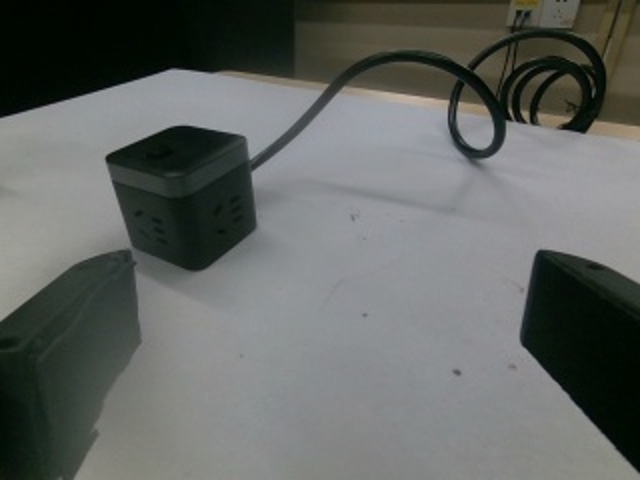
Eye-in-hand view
<question>Need depth of the cube from the camera. Don't guess: give "missing" if it isn't shown.</question>
<answer>20.5 cm.</answer>
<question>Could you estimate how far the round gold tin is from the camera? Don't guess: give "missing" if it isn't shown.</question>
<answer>missing</answer>
